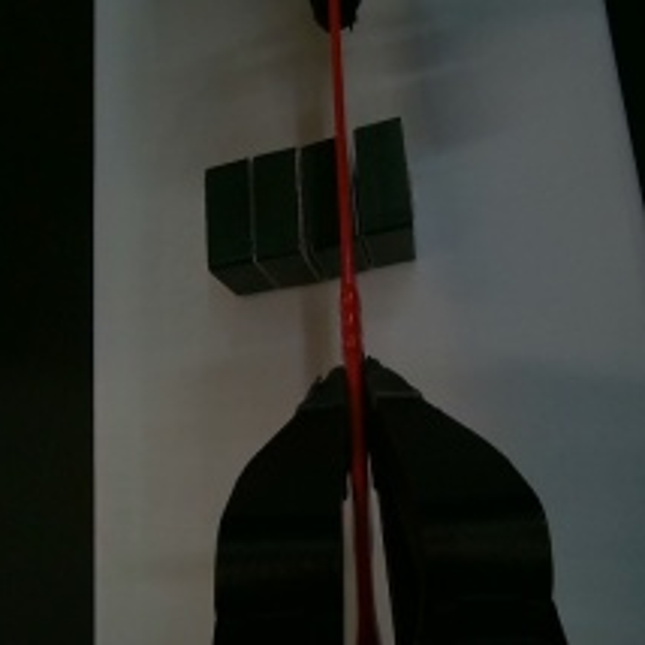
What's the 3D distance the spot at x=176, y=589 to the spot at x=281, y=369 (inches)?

3.7

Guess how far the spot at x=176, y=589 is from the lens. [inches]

8.8

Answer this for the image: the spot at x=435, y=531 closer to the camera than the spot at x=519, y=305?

Yep

